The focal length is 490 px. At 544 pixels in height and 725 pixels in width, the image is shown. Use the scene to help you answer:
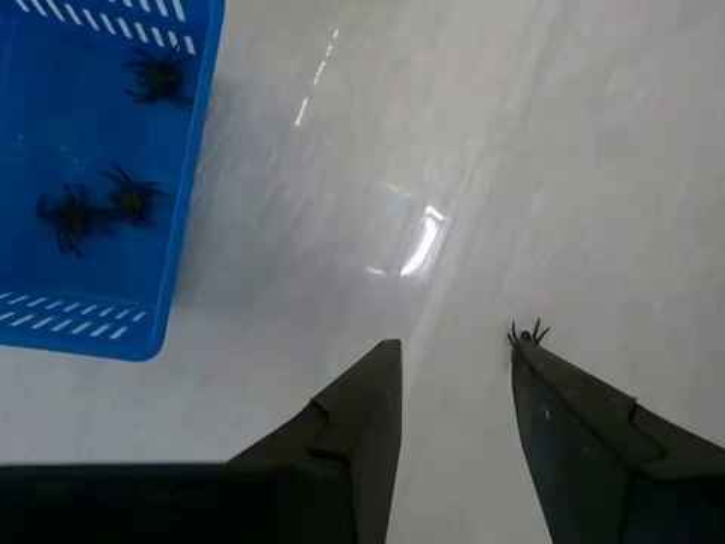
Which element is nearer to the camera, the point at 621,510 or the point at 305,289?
the point at 621,510

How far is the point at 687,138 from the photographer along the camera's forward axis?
0.949 ft

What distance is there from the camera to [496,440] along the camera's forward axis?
0.279m

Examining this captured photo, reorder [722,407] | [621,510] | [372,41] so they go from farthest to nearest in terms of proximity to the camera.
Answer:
[722,407]
[372,41]
[621,510]

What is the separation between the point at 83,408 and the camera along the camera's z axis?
25.4 cm

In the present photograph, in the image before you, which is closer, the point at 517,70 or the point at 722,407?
the point at 517,70

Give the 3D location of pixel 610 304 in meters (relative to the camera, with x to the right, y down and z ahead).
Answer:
(0.153, 0.020, 0.286)

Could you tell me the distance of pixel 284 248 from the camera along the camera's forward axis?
0.863ft

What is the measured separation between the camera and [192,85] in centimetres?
25.1

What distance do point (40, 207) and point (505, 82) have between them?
0.248m

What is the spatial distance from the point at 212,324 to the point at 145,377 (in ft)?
0.135

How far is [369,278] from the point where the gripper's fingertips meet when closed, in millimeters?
163

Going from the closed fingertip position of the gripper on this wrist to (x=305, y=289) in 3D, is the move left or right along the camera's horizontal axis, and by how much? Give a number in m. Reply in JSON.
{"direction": "left", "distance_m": 0.051}

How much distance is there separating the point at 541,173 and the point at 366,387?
237 mm

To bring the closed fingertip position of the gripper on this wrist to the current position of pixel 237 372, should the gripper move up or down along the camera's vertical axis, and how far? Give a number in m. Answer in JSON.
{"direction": "down", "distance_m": 0.032}

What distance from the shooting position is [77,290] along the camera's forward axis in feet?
0.817

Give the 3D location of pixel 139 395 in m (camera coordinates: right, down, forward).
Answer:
(-0.111, 0.062, 0.257)

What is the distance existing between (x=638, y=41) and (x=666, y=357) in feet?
0.651

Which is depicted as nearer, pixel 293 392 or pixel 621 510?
pixel 621 510

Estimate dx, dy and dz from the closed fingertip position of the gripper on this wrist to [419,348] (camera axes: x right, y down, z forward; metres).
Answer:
(0.010, 0.023, 0.165)

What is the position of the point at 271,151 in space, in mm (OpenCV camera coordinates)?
(-47, -62, 261)

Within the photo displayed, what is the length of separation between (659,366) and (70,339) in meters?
0.316

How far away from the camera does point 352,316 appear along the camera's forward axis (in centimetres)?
26.8

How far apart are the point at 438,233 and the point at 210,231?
12.0 cm

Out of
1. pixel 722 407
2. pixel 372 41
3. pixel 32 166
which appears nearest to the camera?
pixel 32 166

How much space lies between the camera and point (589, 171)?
28.2 centimetres

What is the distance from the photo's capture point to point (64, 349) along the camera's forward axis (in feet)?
0.649
